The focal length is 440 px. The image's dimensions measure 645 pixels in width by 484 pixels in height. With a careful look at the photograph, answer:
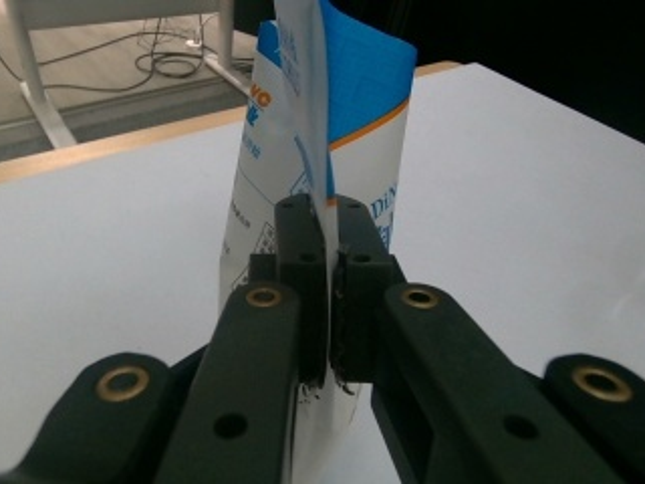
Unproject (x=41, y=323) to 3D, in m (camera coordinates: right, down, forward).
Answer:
(-0.137, 0.040, 0.201)

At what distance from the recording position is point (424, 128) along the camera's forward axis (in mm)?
417

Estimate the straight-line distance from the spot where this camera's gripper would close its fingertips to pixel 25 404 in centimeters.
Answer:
15.6

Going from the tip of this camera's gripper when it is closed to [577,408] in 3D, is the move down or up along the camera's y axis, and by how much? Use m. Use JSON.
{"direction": "down", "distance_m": 0.019}

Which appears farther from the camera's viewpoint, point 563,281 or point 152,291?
point 563,281

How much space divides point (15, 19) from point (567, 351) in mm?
1620

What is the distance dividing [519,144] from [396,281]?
394mm

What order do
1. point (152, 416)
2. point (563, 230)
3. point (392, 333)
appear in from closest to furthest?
1. point (152, 416)
2. point (392, 333)
3. point (563, 230)

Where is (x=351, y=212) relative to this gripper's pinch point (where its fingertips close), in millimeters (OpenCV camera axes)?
(6, -9, -3)

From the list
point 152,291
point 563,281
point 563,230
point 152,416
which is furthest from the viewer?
point 563,230

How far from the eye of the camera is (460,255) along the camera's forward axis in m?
0.297

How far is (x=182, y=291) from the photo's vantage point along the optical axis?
0.759 feet

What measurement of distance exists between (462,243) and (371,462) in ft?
0.551

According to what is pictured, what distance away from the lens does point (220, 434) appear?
0.052 meters

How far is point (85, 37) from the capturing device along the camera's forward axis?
1912 millimetres

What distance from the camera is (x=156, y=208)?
27.3 cm

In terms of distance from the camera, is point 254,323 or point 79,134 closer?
point 254,323

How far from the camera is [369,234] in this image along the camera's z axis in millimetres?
97

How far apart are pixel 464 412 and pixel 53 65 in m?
2.105

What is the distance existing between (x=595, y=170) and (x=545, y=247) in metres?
0.151

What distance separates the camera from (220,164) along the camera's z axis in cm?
31.9

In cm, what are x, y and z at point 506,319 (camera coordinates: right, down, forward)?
(10.7, 4.5, 26.4)

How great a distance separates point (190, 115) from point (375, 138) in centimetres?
163.2

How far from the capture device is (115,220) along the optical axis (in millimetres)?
258

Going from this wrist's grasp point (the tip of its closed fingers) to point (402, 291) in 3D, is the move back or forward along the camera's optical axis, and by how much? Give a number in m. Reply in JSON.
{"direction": "back", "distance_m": 0.032}

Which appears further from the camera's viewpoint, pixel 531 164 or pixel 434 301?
pixel 531 164

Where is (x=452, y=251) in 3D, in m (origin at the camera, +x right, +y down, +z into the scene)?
(0.086, 0.006, 0.299)
